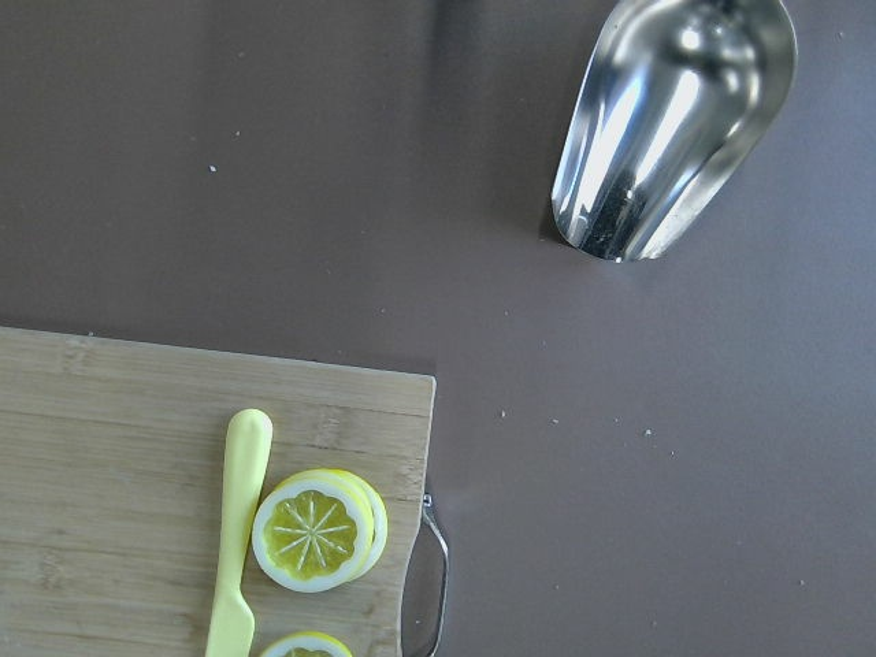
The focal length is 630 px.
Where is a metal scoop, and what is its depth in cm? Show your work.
Location: (671, 123)
Opposite edges: (578, 96), (753, 147)
Apparent span = √((753 − 578)² + (147 − 96)²) = 182 px
Real span ≈ 9.2 cm
Depth = focal length × real span / apparent span = 630 × 9.2 / 182 = 31.8 cm
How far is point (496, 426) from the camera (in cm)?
34.9
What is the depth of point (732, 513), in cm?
35.4
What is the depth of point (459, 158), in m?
0.35
